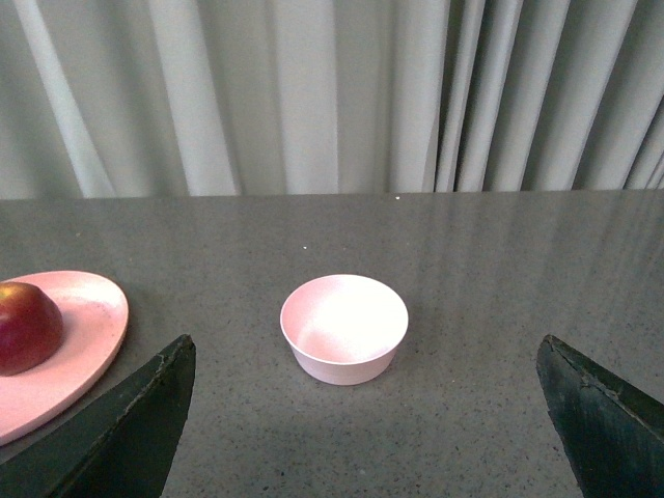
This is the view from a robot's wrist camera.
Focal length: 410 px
In the camera's view, shifting the gripper which way, right or left, would widen the sideways gap to the apple at pixel (x=26, y=327)?
right
If you cut the photo in half but wanted to keep the apple at pixel (x=26, y=327), which half would you throw away, right or left?
right
